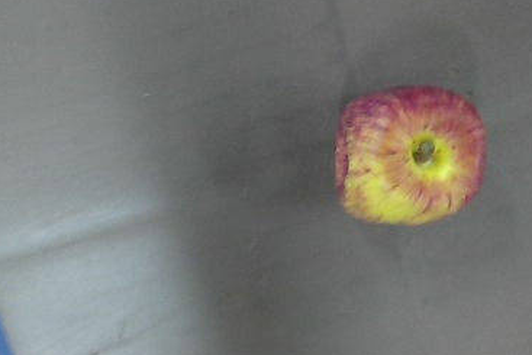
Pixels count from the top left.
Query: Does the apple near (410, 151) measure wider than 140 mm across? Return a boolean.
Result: false
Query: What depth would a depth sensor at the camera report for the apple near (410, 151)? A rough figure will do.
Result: about 311 mm
